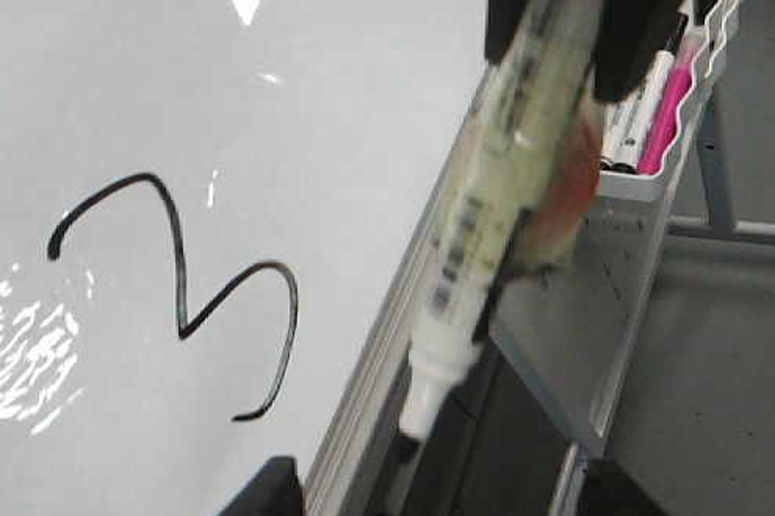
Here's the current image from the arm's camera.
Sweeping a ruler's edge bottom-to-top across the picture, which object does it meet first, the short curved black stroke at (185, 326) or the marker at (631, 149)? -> the short curved black stroke
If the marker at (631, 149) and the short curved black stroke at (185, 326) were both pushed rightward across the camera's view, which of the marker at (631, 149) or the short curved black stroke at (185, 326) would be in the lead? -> the marker
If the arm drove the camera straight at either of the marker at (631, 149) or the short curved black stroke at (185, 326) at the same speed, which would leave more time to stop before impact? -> the marker
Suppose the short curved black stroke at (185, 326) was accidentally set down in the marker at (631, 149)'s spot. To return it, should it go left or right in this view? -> left
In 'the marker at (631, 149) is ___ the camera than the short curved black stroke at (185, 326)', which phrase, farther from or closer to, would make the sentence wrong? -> closer to
